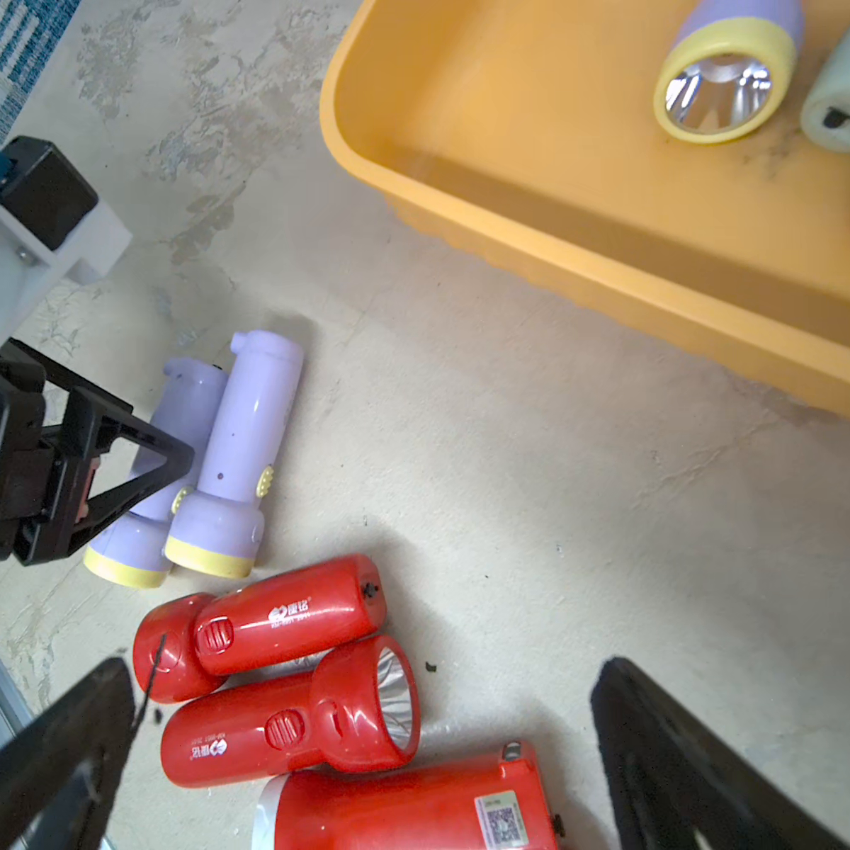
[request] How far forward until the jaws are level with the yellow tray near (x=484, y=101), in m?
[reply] 0.254 m
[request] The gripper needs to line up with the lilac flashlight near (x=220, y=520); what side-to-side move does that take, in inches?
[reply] Left by 2.9 in
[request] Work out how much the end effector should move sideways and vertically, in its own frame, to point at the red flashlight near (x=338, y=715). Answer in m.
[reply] Left by 0.012 m, down by 0.095 m
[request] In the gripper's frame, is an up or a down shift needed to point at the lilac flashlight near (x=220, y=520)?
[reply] Down
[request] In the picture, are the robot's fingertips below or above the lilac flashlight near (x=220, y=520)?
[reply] Below
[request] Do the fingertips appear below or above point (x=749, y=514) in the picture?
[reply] Below
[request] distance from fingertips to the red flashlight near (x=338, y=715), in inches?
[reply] 4.4 in
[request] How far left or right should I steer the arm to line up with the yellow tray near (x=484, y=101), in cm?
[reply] Right by 6.5 cm
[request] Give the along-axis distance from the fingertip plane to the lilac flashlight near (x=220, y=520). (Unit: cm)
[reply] 12.8 cm
